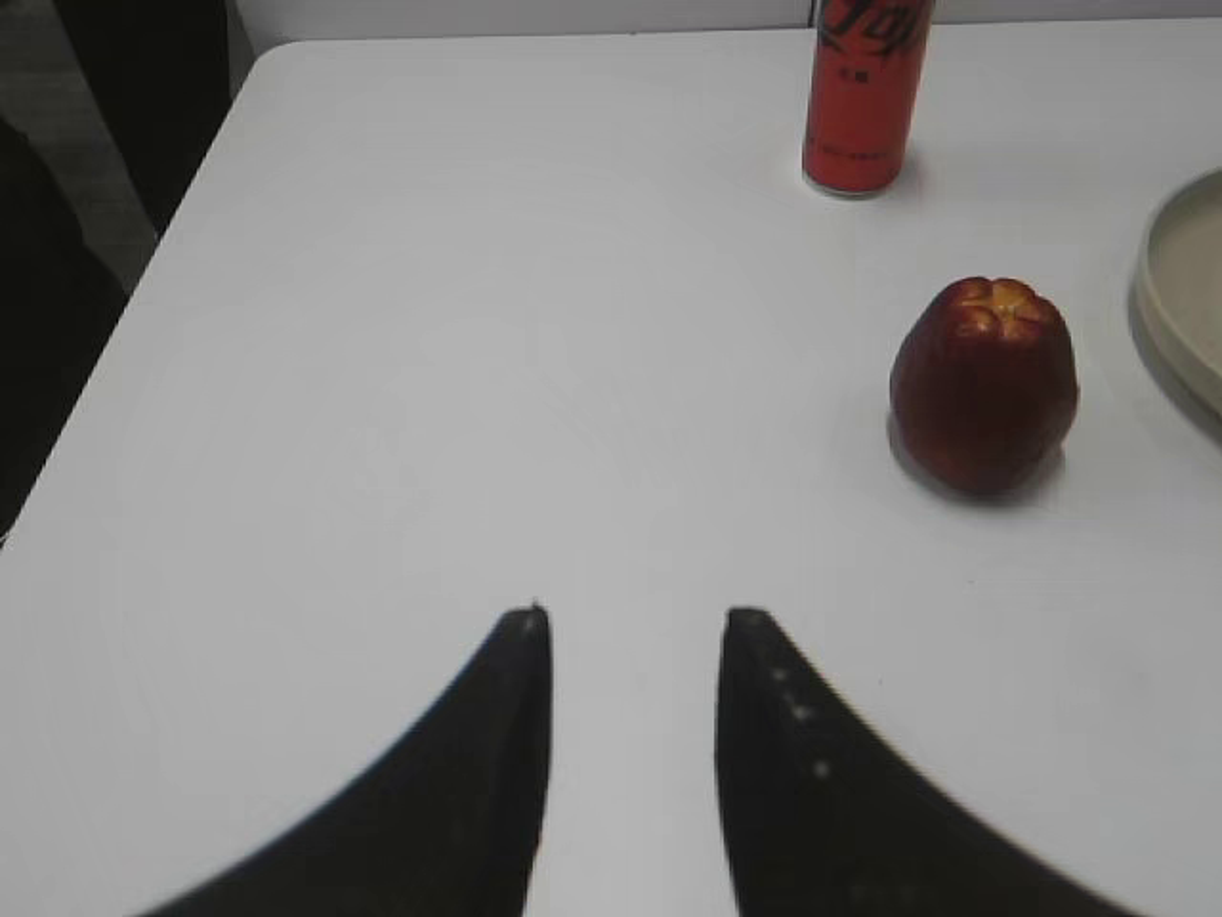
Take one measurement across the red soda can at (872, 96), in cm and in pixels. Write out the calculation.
Actual size ≈ 5.0 cm
Opposite edges: (813, 89), (913, 101)
Size in pixels = √((913 - 813)² + (101 - 89)²) = 101 px
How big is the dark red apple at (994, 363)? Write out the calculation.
Actual size ≈ 8.9 cm
Opposite edges: (943, 494), (1026, 285)
Size in pixels = √((1026 - 943)² + (494 - 285)²) = 225 px
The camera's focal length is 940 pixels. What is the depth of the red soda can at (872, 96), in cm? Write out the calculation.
Distance from the camera = focal length · actual size / size in pixels = 940 · 5.0 / 101 = 46.5 cm
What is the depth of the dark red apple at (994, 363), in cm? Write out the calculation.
Distance from the camera = focal length · actual size / size in pixels = 940 · 8.9 / 225 = 37.2 cm
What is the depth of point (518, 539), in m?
0.37
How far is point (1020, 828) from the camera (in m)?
0.31
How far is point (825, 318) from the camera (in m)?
0.45
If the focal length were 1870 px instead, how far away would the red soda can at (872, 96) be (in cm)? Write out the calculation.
Distance from the camera = focal length · actual size / size in pixels = 1870 · 5.0 / 101 = 92.6 cm
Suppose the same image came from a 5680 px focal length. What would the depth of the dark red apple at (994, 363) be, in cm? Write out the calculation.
Distance from the camera = focal length · actual size / size in pixels = 5680 · 8.9 / 225 = 224.7 cm
